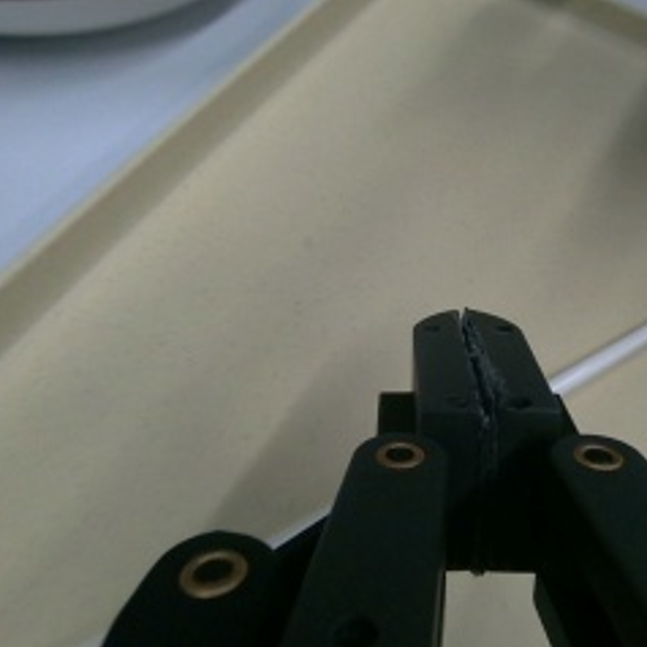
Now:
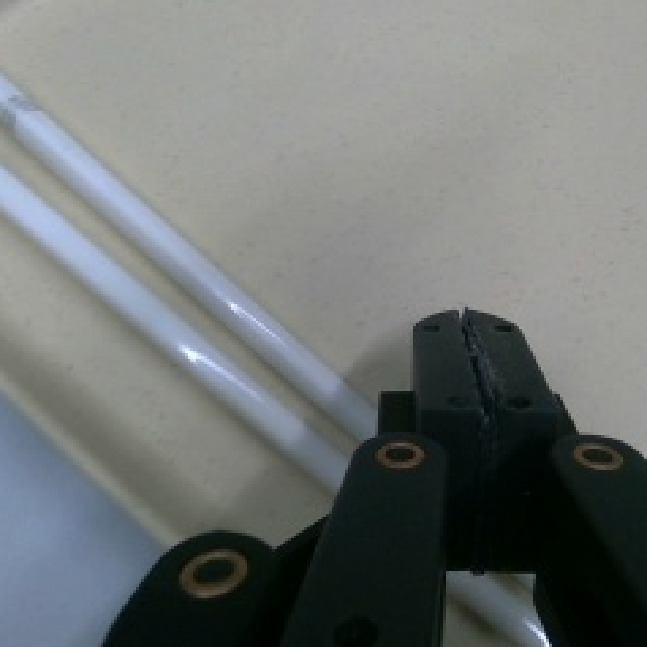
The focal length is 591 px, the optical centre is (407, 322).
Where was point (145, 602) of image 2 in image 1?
on the gripper
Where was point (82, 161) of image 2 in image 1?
out of view
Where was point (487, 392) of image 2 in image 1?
on the gripper
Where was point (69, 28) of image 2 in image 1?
out of view
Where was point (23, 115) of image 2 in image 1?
out of view
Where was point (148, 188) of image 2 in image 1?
out of view
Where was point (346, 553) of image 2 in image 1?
on the gripper
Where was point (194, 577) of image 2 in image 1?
on the gripper
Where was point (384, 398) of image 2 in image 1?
on the gripper
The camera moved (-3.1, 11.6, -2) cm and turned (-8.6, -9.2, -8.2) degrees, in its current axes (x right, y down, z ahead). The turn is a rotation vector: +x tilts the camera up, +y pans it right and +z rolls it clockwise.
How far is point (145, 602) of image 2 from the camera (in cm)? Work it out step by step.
Same point in image 1: it moves with the camera, so can't triangulate
Depth ≈ 5.0 cm
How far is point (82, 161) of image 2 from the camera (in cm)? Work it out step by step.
Same point in image 1: out of view, so can't triangulate
Depth ≈ 12.7 cm
